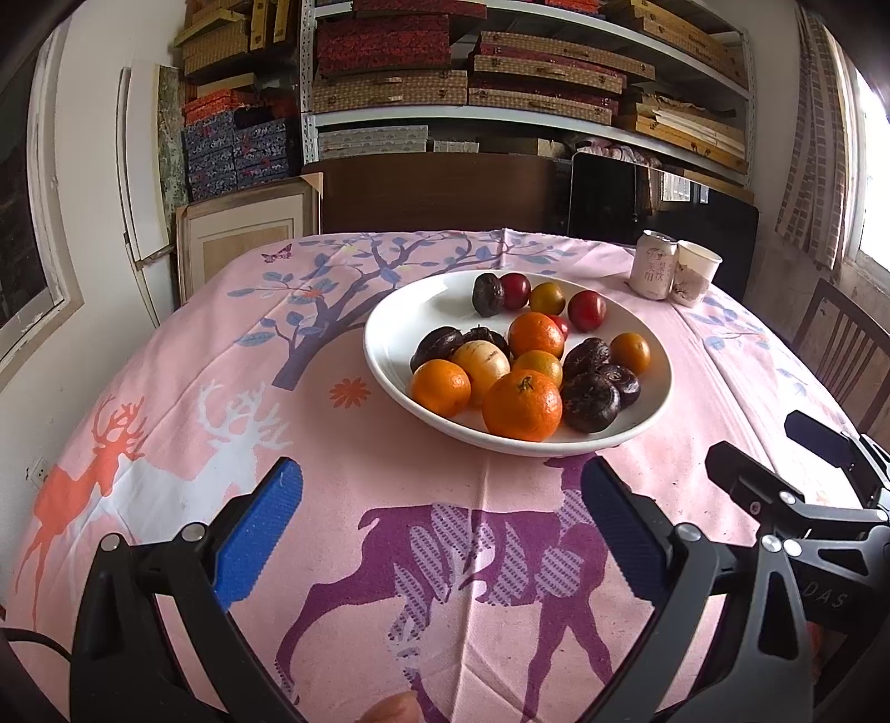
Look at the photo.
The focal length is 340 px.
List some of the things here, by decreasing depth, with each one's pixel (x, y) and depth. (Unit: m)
- red patterned box: [515, 84]; 0.879 m
- white paper cup: [696, 266]; 0.357 m
- red cherry tomato: [517, 287]; 0.332 m
- red cherry tomato: [587, 310]; 0.303 m
- white plate: [394, 329]; 0.289 m
- cream striped fruit: [483, 361]; 0.211 m

